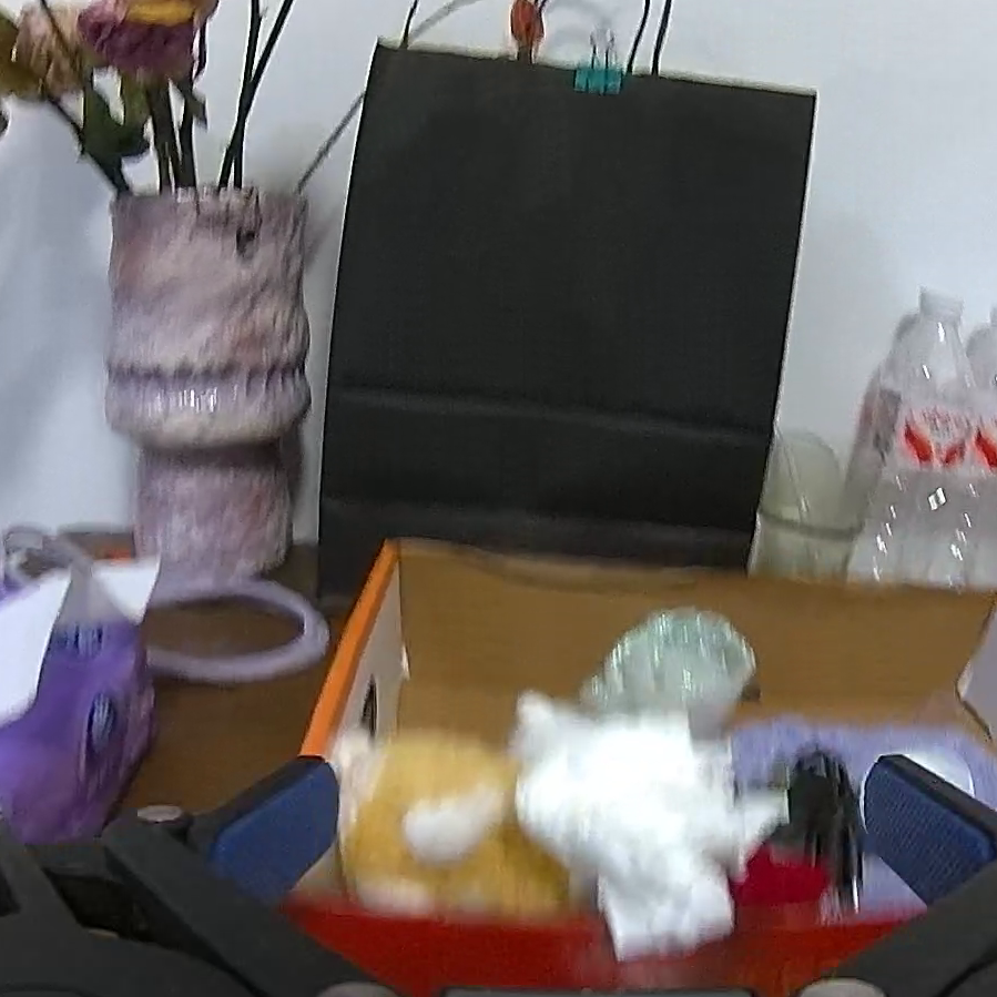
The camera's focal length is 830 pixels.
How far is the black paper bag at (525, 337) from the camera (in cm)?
45.1
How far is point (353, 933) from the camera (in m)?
0.18
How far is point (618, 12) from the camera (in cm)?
46.2
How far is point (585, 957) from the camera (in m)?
0.18
